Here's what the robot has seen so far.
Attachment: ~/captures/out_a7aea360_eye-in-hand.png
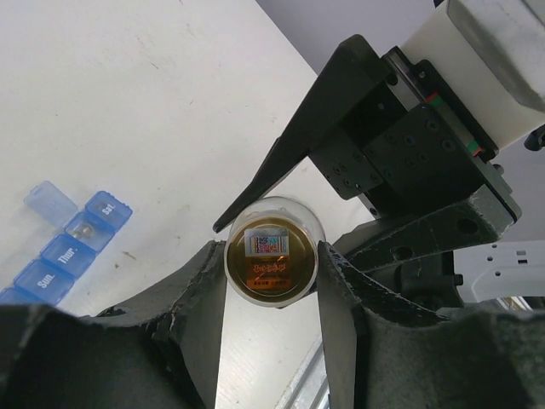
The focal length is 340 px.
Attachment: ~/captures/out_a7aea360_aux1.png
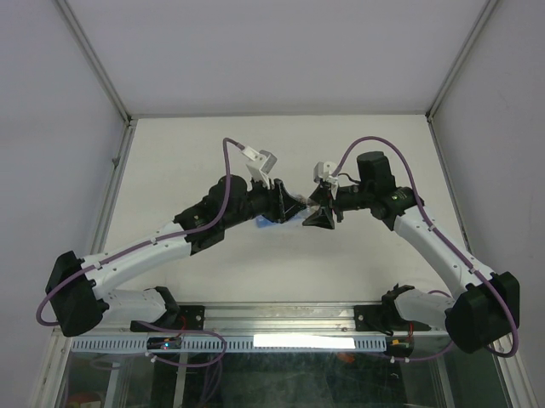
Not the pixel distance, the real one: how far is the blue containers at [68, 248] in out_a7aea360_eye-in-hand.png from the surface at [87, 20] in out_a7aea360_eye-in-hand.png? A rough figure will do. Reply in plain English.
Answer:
approx 0.31 m
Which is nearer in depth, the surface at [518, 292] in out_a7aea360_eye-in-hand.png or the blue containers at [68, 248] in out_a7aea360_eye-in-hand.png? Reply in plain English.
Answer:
Going with the blue containers at [68, 248] in out_a7aea360_eye-in-hand.png.
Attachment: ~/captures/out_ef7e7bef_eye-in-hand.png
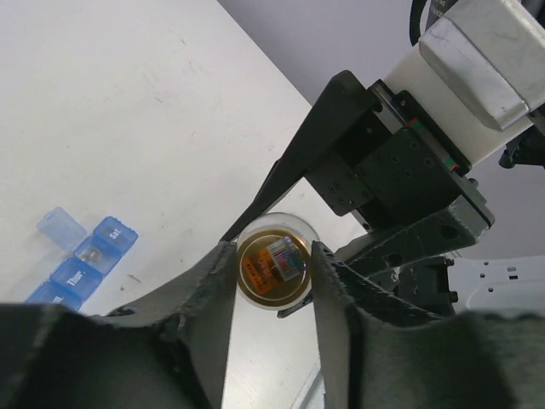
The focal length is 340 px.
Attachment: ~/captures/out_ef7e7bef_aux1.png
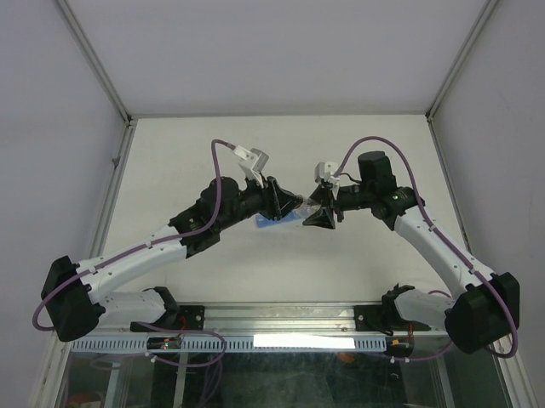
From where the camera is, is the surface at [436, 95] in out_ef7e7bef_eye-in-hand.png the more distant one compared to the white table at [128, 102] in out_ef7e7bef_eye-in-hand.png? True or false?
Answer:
False
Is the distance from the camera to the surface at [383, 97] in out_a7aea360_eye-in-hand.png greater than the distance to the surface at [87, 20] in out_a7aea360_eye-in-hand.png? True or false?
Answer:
False
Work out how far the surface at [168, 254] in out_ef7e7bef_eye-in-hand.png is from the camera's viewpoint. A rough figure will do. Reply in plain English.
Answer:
That's 0.39 m.
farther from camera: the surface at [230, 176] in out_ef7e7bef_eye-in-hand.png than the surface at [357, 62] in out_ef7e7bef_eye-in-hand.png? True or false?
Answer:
False
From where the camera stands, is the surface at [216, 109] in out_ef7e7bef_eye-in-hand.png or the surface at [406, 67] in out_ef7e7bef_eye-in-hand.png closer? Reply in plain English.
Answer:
The closer one is the surface at [406, 67] in out_ef7e7bef_eye-in-hand.png.
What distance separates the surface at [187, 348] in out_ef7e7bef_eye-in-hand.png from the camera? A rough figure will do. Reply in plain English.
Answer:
Estimated at 0.07 m.
